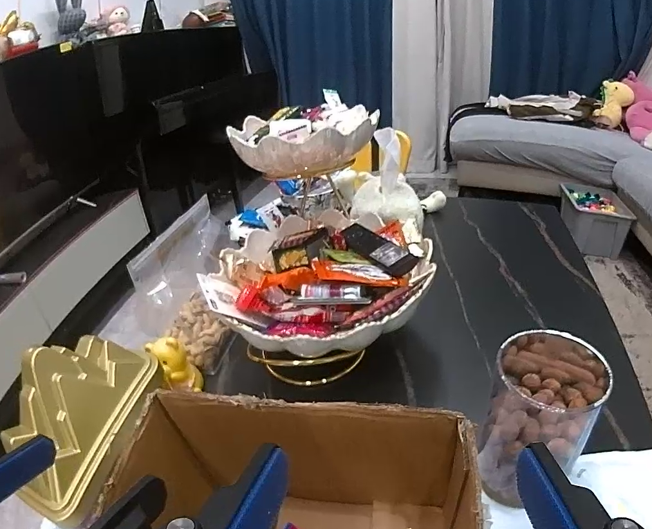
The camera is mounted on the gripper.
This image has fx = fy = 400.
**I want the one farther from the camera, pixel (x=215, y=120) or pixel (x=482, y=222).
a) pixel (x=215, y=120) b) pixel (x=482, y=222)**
a) pixel (x=215, y=120)

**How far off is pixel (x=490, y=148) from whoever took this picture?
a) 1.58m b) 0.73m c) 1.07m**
a) 1.58m

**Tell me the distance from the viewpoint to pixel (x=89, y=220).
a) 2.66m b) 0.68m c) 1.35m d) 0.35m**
c) 1.35m

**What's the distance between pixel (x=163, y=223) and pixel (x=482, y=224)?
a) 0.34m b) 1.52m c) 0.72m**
b) 1.52m

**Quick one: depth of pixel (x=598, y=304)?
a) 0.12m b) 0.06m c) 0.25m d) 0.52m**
d) 0.52m

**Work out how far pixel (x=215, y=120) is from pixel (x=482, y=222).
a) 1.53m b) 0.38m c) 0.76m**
a) 1.53m

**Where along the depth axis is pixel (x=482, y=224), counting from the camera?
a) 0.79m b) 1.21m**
a) 0.79m

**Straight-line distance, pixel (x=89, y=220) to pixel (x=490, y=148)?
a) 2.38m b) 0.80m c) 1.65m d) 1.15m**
c) 1.65m

